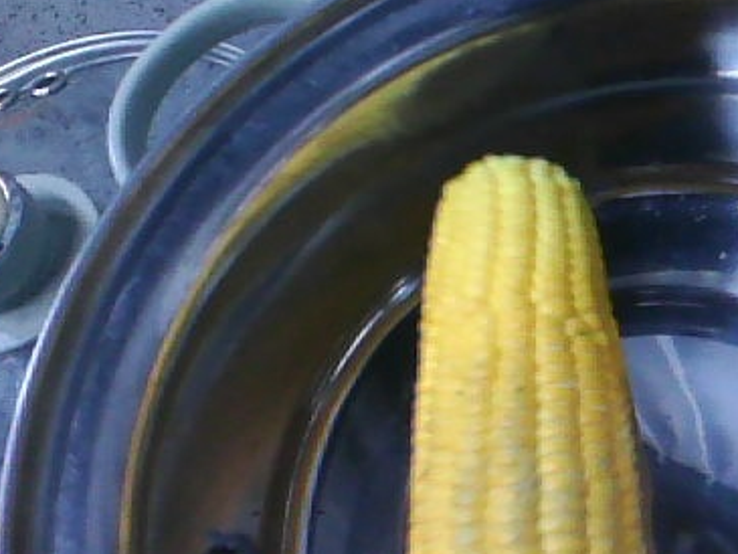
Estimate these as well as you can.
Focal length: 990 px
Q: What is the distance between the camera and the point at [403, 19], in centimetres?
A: 21.6 cm
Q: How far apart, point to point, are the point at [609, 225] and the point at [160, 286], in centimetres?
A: 11.5 cm
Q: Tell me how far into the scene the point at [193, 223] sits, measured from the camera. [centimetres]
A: 20.7 cm
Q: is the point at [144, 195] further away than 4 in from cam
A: Yes
